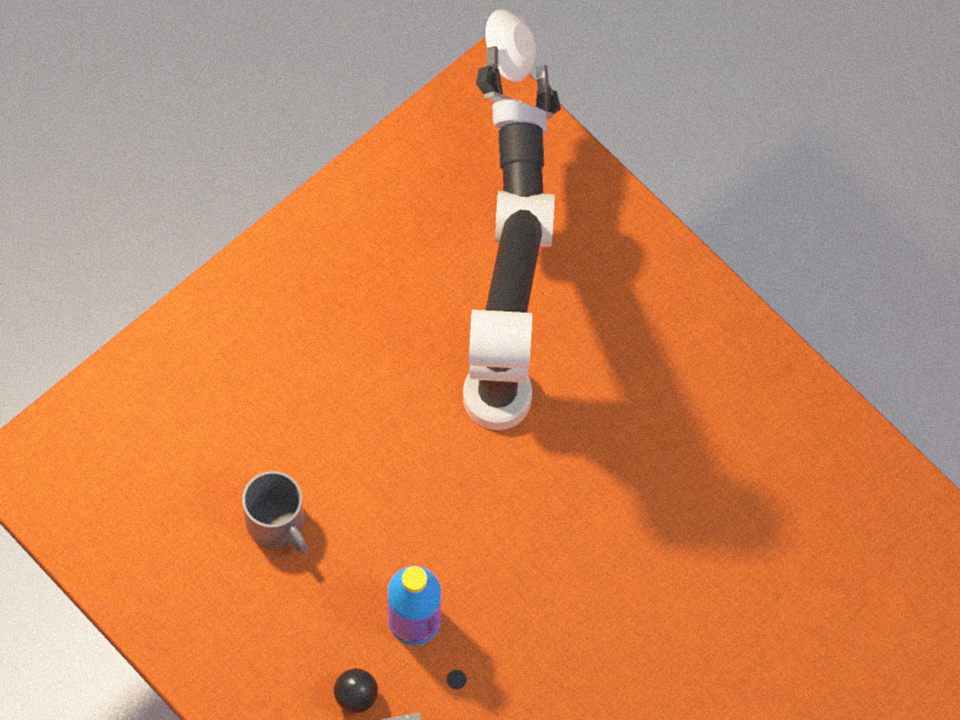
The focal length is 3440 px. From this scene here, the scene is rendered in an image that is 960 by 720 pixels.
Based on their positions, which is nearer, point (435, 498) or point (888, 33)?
point (435, 498)

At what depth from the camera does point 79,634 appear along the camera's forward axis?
5.362 m

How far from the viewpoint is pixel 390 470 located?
14.761 feet

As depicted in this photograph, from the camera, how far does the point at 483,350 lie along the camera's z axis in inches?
165.87

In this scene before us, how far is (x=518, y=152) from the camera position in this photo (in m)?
4.502

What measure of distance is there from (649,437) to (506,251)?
13.17 inches

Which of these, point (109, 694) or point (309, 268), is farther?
point (109, 694)

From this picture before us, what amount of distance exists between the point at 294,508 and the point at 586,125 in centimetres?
144.0

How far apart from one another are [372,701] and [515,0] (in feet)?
5.944

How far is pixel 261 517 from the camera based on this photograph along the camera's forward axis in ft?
14.654

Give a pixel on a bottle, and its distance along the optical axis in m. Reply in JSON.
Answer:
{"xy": [414, 605], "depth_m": 4.290}

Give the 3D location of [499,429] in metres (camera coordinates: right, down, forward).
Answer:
(0.026, 0.091, 4.518)

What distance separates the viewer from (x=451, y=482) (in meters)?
4.494

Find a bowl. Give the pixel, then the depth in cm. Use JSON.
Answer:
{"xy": [511, 44], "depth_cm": 454.3}

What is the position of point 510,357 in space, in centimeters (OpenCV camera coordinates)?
(3.7, -0.3, 421.7)

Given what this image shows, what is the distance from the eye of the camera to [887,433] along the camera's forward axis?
4.531 meters

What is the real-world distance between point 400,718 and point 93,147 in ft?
5.580

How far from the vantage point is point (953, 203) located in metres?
5.677

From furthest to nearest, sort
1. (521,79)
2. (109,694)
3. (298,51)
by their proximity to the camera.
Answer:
(298,51) > (109,694) > (521,79)
